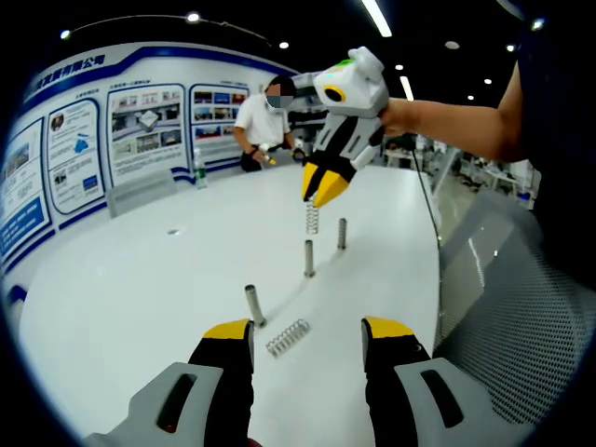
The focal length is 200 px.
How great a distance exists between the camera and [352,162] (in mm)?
206

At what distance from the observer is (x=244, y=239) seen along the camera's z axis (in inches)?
16.06

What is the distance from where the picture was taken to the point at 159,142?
1.548 m

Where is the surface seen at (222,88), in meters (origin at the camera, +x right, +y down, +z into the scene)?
(-1.061, -1.837, 1.939)

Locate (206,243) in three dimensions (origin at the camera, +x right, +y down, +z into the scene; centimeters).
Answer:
(-21.2, 3.3, 39.4)

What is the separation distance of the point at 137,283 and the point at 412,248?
531 mm

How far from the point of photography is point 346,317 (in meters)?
0.216

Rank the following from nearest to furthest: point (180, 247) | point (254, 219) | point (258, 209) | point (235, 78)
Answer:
point (180, 247)
point (254, 219)
point (258, 209)
point (235, 78)

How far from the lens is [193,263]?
325mm

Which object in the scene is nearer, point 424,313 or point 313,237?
point 424,313

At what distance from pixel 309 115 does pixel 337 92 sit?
99.36 inches

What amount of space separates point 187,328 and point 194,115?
243.8 centimetres

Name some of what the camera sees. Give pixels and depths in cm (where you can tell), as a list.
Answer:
- mesh chair [503, 306]
- person [262, 120]: 143.9 cm
- loose spring [287, 338]: 18.6 cm

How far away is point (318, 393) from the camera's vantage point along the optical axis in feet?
0.429

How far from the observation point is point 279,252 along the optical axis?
35.6 centimetres

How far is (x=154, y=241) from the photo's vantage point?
0.406m

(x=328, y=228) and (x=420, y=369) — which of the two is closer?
(x=420, y=369)

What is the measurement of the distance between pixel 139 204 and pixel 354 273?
1059mm
